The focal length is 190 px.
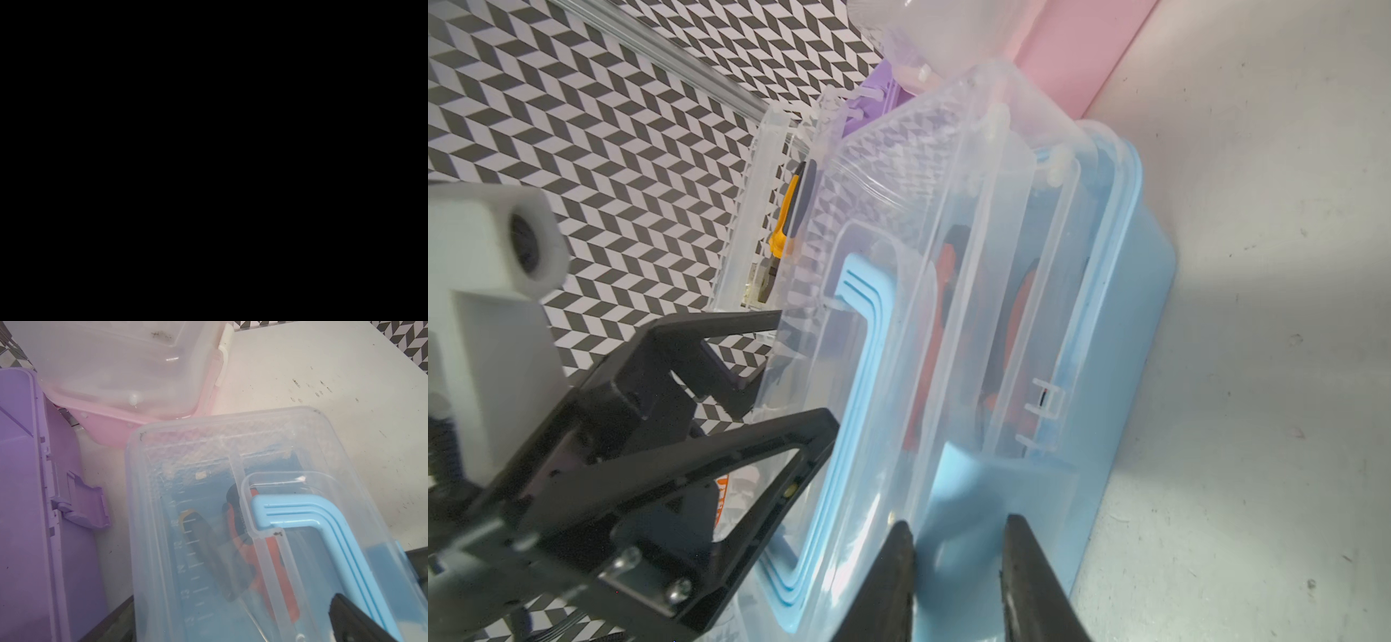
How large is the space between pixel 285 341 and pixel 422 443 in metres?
0.321

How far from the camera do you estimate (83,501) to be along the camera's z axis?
0.641 feet

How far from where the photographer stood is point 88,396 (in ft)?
0.647

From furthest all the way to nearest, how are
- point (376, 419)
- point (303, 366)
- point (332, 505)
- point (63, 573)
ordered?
point (303, 366) → point (376, 419) → point (63, 573) → point (332, 505)

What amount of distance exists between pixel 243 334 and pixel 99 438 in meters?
0.365

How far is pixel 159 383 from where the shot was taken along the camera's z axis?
0.180m

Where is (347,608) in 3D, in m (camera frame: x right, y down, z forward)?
(0.054, 0.048, 0.071)

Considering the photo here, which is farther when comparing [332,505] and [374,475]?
[374,475]

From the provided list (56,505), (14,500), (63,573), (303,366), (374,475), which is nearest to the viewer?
(63,573)

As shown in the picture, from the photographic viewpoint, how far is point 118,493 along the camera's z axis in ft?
0.770

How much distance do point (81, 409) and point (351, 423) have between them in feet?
1.298

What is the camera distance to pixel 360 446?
0.302 meters

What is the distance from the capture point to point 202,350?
0.569 feet

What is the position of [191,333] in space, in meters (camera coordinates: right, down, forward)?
(-0.018, -0.113, 0.159)

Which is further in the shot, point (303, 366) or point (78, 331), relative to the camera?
point (303, 366)

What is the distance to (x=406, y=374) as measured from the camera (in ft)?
1.313

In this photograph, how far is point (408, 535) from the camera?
0.783ft

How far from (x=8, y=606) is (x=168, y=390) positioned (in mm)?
240

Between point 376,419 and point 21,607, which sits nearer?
point 21,607

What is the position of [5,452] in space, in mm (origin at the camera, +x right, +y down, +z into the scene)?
(-261, -34, 253)

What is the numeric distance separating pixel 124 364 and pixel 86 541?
0.155 meters

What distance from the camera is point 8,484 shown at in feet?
0.768

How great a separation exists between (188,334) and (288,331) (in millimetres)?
401
